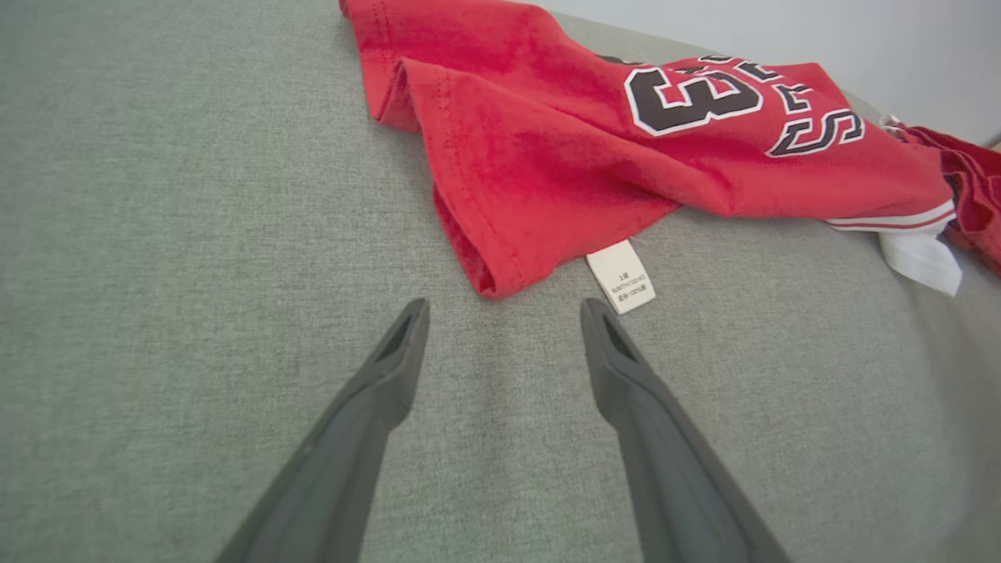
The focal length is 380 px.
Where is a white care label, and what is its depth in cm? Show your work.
Position in the image: (616, 267)
Edges: (607, 247), (636, 306)
Apparent size = √((636 − 607)² + (306 − 247)²) = 66 px
Real size ≈ 3.0 cm
Distance = focal length × real size / apparent size = 380 × 3.0 / 66 = 17.3 cm
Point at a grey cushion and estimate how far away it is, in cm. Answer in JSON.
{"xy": [224, 245], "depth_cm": 13.4}
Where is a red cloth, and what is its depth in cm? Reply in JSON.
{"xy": [557, 170], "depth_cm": 17.0}
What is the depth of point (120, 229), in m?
0.127
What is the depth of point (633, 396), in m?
0.071
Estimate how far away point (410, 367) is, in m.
0.088
